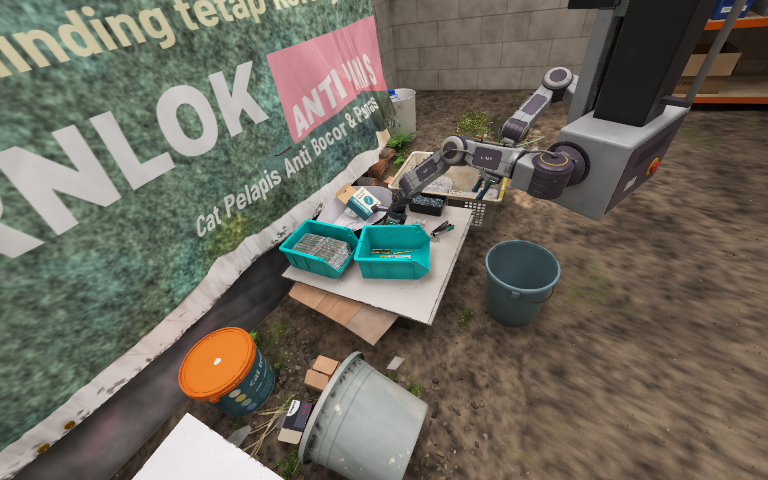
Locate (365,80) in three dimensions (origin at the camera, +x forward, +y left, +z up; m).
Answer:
(1.522, 0.096, 0.824)

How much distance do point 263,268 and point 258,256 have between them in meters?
0.082

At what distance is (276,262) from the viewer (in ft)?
4.232

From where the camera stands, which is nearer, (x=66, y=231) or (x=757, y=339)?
(x=66, y=231)

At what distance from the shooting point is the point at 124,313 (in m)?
0.820

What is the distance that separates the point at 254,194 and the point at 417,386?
35.07 inches

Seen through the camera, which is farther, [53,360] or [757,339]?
[757,339]

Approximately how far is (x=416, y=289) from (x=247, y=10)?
1.064 m

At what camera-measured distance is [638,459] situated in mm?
768

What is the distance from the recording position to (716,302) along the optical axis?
1.043 metres

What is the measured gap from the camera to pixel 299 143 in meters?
1.222

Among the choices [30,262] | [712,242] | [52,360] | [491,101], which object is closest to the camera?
[30,262]

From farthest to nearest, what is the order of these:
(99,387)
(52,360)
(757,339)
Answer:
(757,339)
(99,387)
(52,360)

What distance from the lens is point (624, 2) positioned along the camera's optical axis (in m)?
0.608

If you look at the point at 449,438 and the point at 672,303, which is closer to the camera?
the point at 449,438

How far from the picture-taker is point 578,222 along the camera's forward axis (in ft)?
4.678

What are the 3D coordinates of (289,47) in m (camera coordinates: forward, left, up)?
(1.090, 0.350, 0.712)

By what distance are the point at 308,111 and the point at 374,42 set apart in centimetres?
63.7

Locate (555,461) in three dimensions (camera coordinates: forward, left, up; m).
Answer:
(0.788, -0.458, -0.592)

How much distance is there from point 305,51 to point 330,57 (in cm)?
14.8

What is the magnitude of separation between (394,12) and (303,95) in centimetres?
234.6

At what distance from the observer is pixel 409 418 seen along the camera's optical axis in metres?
0.710

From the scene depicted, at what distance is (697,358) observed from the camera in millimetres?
920
